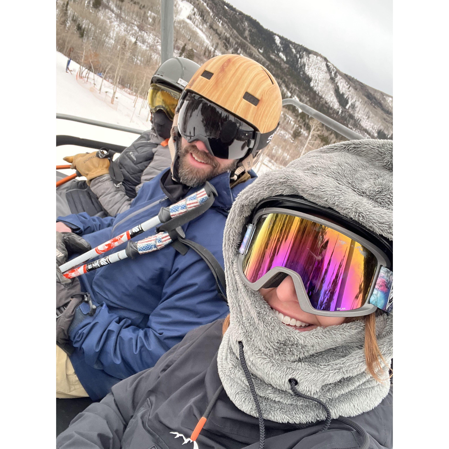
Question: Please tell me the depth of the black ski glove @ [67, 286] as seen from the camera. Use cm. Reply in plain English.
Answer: From where the picture was taken, the black ski glove @ [67, 286] is about 110.1 centimetres away.

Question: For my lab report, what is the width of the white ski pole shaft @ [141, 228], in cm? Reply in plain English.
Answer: From the image, the width of the white ski pole shaft @ [141, 228] is estimated at 1.7 centimetres.

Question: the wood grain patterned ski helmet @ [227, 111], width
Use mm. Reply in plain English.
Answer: The true width of the wood grain patterned ski helmet @ [227, 111] is 224 millimetres.

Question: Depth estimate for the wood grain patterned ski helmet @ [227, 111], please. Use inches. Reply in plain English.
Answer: The wood grain patterned ski helmet @ [227, 111] is at a depth of 43.1 inches.

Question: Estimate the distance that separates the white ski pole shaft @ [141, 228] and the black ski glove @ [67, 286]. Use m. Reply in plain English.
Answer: Going straight from the white ski pole shaft @ [141, 228] to the black ski glove @ [67, 286] covers 0.213 metres.

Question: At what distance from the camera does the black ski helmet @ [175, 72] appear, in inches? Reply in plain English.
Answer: The camera is separated from the black ski helmet @ [175, 72] by 63.1 inches.

